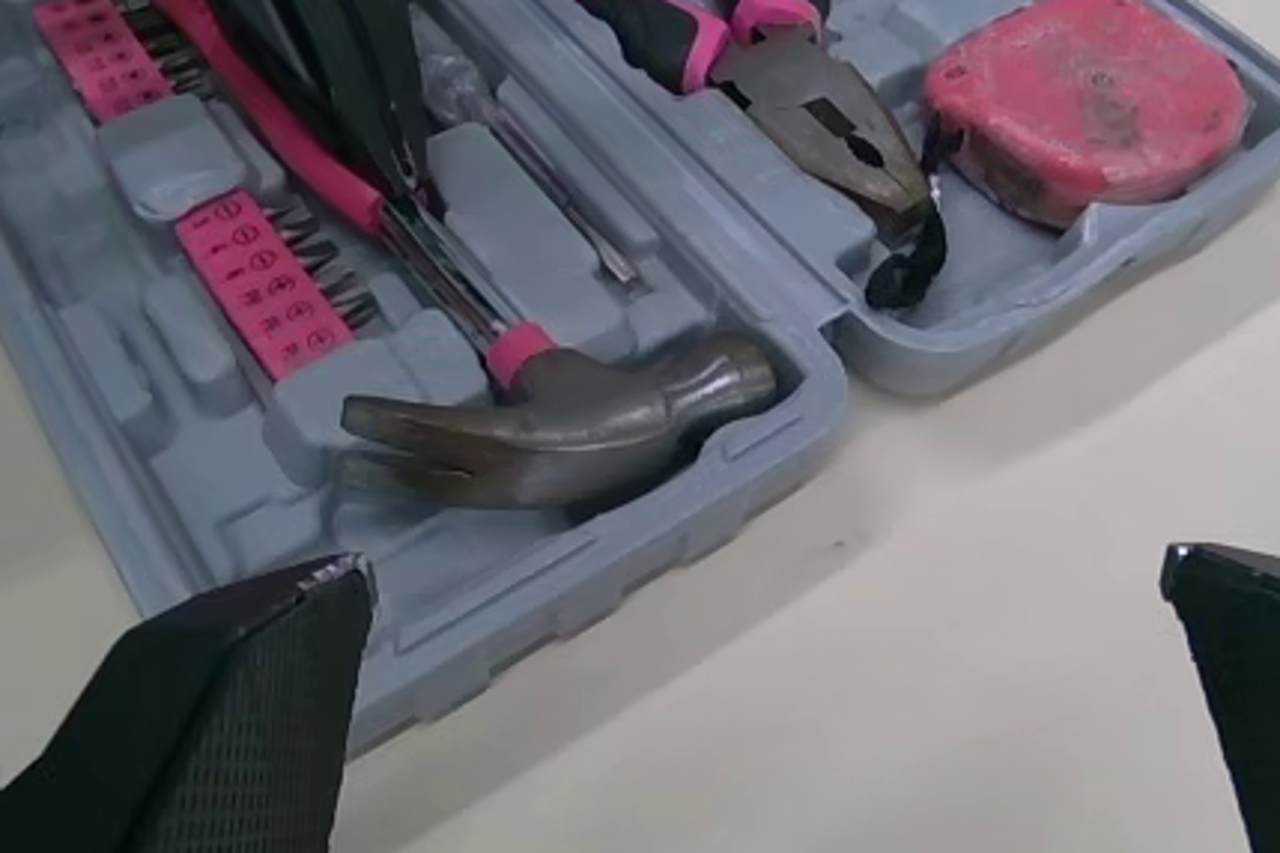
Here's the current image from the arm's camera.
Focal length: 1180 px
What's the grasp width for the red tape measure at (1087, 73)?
61 millimetres or so.
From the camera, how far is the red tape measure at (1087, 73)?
I'd say 247 millimetres.
